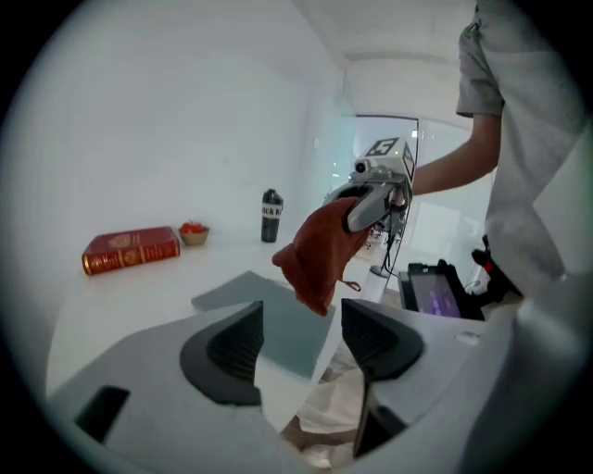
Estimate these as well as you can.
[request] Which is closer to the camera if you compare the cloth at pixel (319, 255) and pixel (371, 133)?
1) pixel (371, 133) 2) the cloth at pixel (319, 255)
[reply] 2)
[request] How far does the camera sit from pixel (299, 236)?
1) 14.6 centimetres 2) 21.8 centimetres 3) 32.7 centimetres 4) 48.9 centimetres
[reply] 1)
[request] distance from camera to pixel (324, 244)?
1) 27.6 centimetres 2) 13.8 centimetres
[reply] 2)
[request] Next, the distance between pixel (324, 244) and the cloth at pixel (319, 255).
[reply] 1.3 centimetres
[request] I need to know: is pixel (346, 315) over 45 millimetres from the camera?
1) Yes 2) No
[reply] 1)
